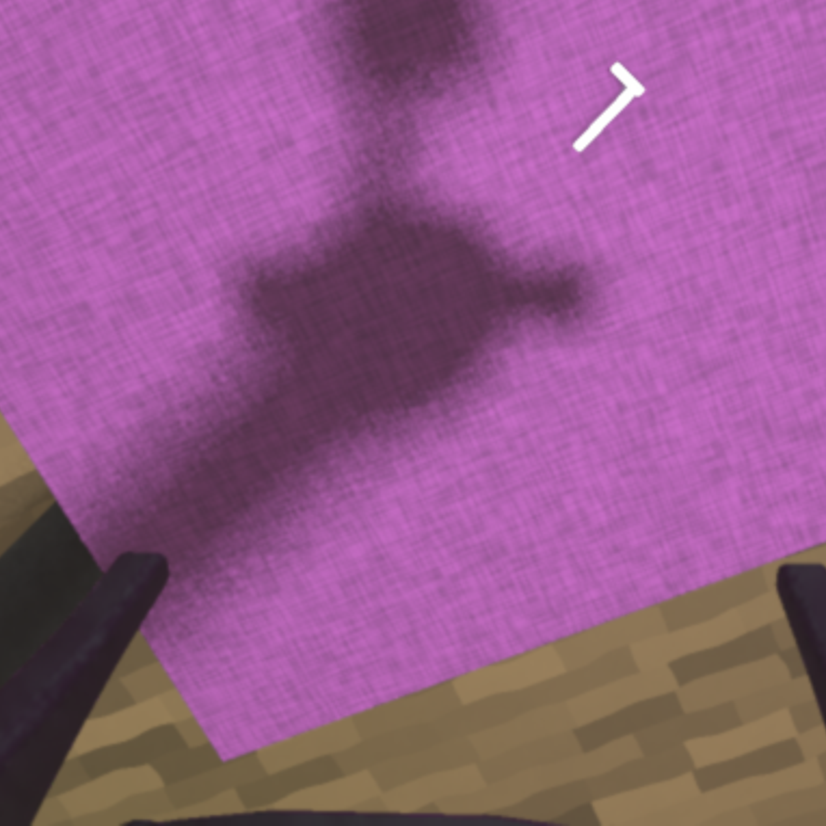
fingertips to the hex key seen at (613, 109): 27.3 cm
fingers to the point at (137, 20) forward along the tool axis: 27.0 cm
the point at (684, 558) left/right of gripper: right
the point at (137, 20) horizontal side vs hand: left
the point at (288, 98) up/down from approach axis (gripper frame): up: 3.4 cm
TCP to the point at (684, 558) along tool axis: 26.3 cm
